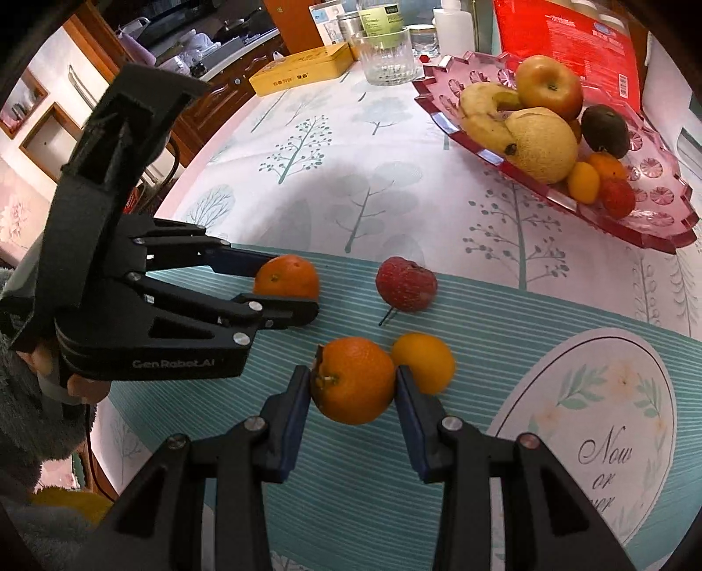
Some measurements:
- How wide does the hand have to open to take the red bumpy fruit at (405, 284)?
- 3.6 cm
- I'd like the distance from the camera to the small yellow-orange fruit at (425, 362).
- 12.8 cm
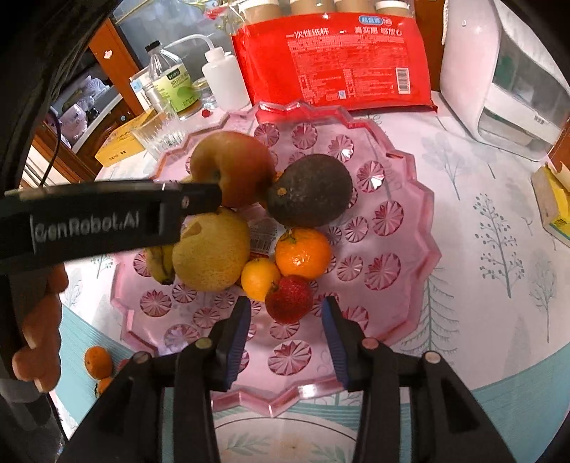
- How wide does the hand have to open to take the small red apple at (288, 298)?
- 3.6 cm
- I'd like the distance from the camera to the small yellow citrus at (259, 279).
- 16.3 cm
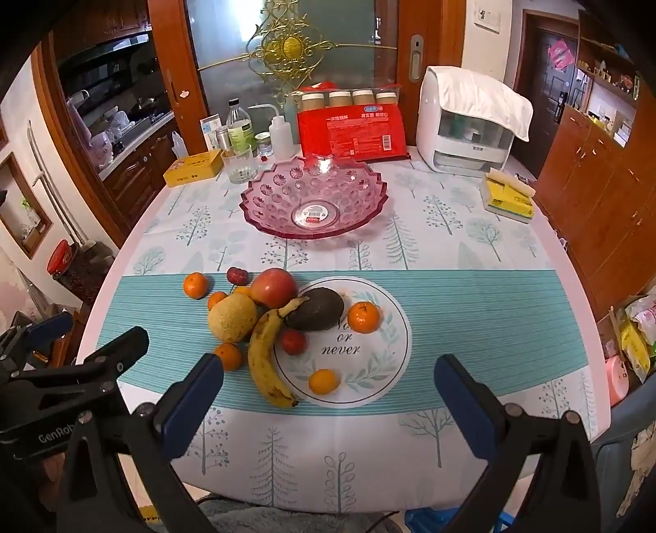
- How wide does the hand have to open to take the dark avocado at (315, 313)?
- 6.9 cm
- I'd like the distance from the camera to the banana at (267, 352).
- 31.3 cm
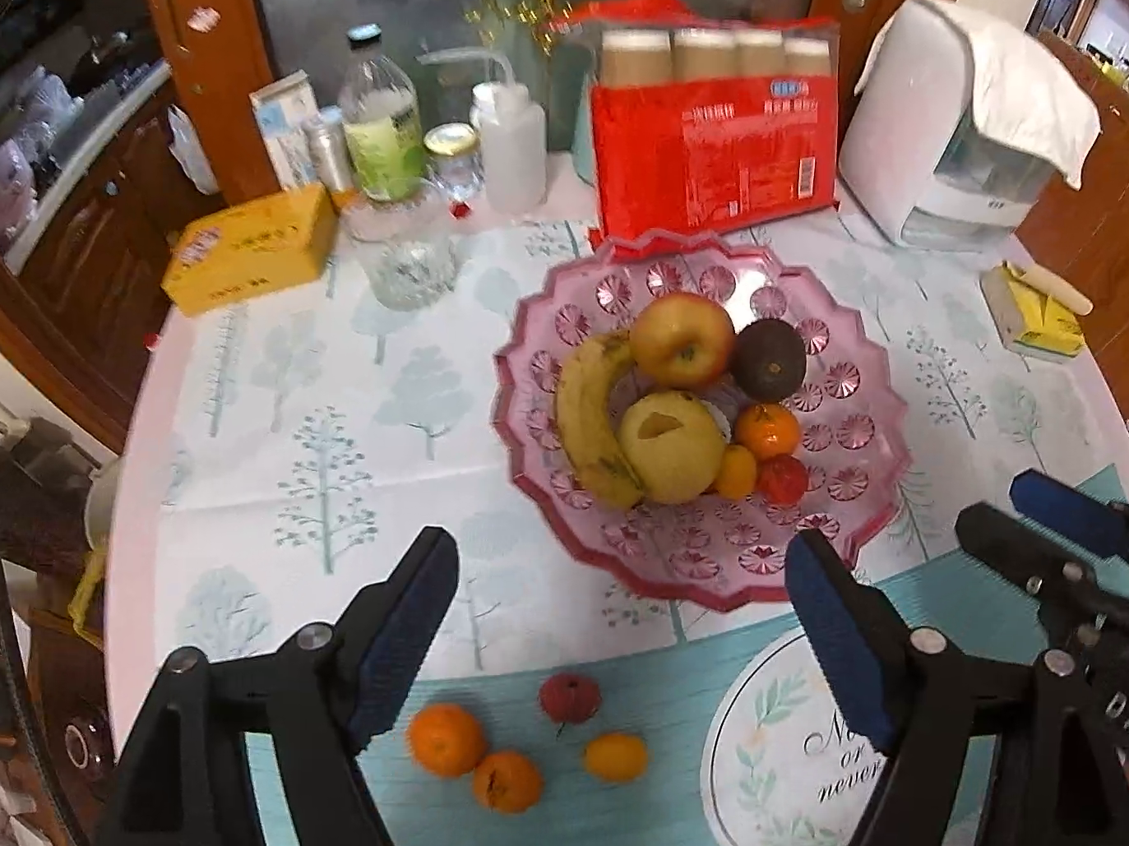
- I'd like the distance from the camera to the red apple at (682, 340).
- 30.1 cm
